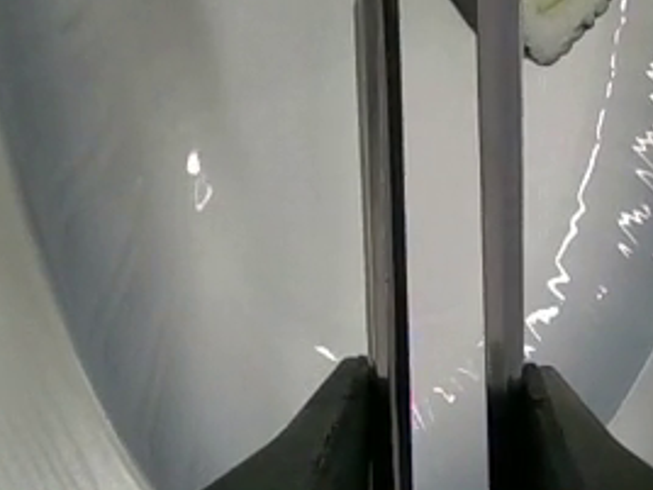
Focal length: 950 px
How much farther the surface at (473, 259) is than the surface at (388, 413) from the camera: 0.123 m.
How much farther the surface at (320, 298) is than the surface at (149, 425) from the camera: 0.036 m.
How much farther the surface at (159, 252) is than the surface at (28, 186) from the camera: 0.038 m.
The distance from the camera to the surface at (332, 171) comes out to 0.218 m.
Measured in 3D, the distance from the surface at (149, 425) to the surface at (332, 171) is 0.068 m.
